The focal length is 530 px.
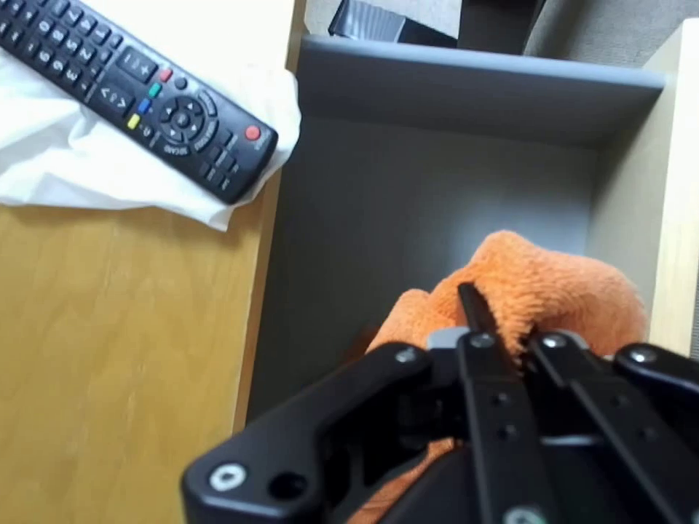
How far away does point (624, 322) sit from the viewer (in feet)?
0.531

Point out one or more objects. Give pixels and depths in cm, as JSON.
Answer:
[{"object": "towel", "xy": [557, 280], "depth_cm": 15.1}]

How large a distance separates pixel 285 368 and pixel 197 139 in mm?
313

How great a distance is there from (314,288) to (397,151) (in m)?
0.169

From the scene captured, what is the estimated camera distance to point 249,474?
8.7 cm

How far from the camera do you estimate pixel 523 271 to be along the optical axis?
0.505ft

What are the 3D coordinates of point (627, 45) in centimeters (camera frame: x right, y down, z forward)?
(56.5, -44.2, 105.6)

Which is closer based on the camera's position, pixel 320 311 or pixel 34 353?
pixel 34 353

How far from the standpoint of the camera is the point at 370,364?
0.383 feet

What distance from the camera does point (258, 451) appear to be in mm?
92

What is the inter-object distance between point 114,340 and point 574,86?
0.366 m

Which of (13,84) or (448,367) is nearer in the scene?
(448,367)

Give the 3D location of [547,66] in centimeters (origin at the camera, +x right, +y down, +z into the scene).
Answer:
(14.6, -14.4, 38.5)

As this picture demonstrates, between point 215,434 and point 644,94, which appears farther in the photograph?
point 644,94

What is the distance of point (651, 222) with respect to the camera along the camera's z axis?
364 millimetres

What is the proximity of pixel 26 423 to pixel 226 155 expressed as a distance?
20.6cm

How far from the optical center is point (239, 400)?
32.6 centimetres

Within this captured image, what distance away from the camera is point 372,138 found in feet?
1.850
